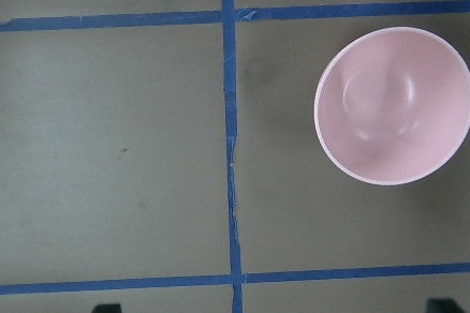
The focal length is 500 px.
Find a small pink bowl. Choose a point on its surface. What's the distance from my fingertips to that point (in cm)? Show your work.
Where the fingertips would meet: pixel (271, 312), depth: about 16.0 cm
Small pink bowl: pixel (395, 97), depth: about 41.8 cm
Forward = object depth - fingertip depth = 41.8 - 16.0 = 25.8 cm
Right of the fingertips: about 12.4 cm
Down from the fingertips: about -8.9 cm
Distance = sqrt(forward^2 + right^2 + down^2) = sqrt(25.8^2 + 12.4^2 + (-8.9)^2) = 30.0 cm
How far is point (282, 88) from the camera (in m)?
0.416
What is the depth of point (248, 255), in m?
0.452
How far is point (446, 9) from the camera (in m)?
0.403
